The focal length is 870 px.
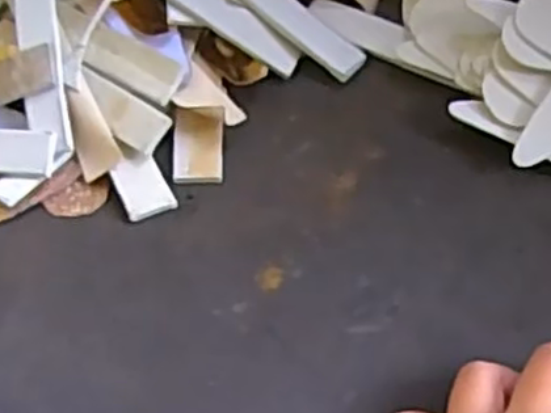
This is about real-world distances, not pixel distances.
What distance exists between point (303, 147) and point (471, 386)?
5.59 inches

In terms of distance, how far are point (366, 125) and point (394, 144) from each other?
1.8 cm

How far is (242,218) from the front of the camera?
0.386m

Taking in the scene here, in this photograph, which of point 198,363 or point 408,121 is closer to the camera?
point 198,363

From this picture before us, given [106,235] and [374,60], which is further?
[374,60]

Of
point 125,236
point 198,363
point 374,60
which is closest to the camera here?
point 198,363

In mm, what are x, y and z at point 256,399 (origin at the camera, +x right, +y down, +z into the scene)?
(-7, 75, 341)

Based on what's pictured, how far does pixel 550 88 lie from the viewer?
38.3cm

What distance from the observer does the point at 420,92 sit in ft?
1.354

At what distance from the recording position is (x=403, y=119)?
0.406m

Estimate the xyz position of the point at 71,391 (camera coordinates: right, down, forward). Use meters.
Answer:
(-0.079, 0.072, 0.343)

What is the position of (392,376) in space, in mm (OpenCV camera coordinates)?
(46, 67, 344)

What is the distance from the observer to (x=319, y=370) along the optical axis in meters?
0.346

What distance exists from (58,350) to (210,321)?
62mm

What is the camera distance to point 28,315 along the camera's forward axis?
36.4 cm

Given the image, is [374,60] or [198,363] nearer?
[198,363]

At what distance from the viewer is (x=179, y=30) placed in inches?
16.83

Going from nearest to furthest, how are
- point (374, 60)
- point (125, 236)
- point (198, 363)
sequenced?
point (198, 363), point (125, 236), point (374, 60)

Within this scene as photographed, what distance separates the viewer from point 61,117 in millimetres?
400

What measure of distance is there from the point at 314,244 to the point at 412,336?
0.058 m

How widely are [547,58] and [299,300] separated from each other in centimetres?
15.5

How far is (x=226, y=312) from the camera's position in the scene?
35.8cm

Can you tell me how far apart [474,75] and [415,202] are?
0.226ft
